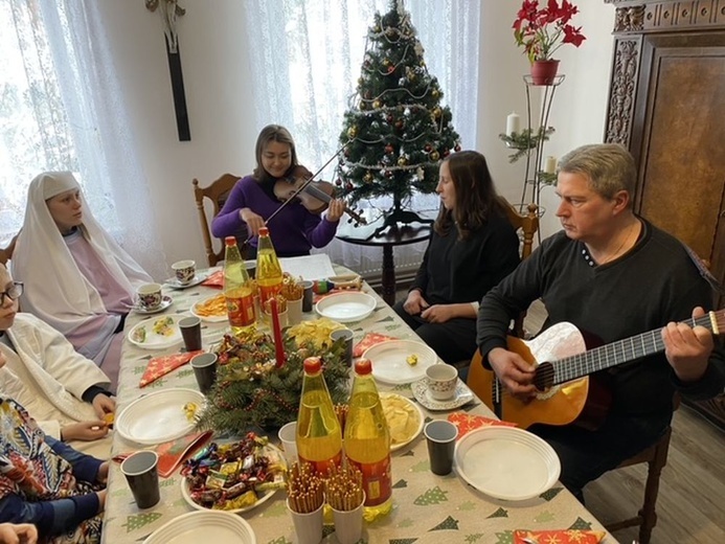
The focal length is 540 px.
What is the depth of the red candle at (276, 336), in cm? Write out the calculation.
Edges: (272, 297), (281, 366)
Physical size ~ 14.6 cm
Apparent size = sqrt((281 - 272)**2 + (366 - 297)**2) = 70 px
Distance = focal length * physical size / apparent size = 540 * 14.6 / 70 = 112.6 cm
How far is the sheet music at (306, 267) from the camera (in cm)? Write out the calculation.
Edges: (282, 270), (332, 264)
Physical size ~ 20.1 cm
Apparent size = sqrt((332 - 282)**2 + (270 - 264)**2) = 50 px
Distance = focal length * physical size / apparent size = 540 * 20.1 / 50 = 217.1 cm
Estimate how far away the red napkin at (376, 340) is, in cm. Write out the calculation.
Edges: (354, 357), (394, 337)
Physical size ~ 12.5 cm
Apparent size = sqrt((394 - 354)**2 + (357 - 337)**2) = 45 px
Distance = focal length * physical size / apparent size = 540 * 12.5 / 45 = 150.0 cm
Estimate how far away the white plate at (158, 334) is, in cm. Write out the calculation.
Edges: (126, 336), (180, 331)
Physical size ~ 16.7 cm
Apparent size = sqrt((180 - 126)**2 + (336 - 331)**2) = 54 px
Distance = focal length * physical size / apparent size = 540 * 16.7 / 54 = 167.0 cm
